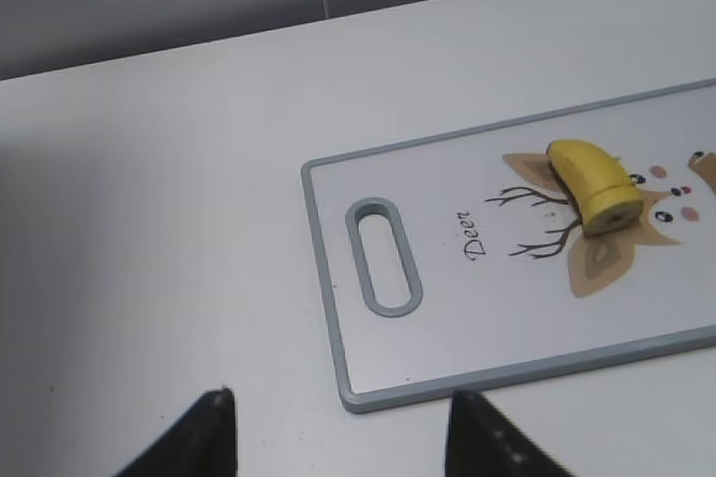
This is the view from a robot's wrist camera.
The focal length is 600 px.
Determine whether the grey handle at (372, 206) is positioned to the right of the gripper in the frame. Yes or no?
yes
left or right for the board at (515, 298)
right
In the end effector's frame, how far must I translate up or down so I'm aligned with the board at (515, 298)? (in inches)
3.1 inches down
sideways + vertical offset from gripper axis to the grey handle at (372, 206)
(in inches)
1.2 inches right, then 1.7 inches down
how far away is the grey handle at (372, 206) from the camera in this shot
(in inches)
17.7 inches
